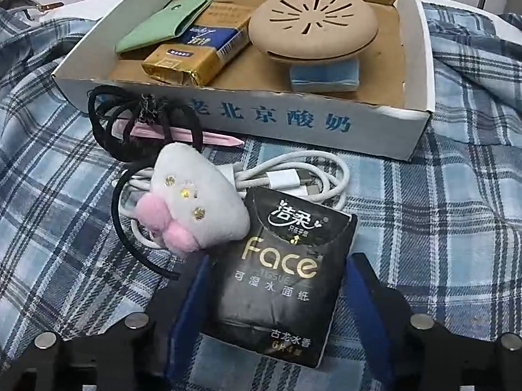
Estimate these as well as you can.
[INFO] estimated width of the dark Face packet: 4.7 centimetres
[INFO] front-most of the box located at (382, 118), the dark Face packet: the dark Face packet
[INFO] distance from the round tan lid located at (306, 24) to the box located at (382, 118): 8.2 centimetres
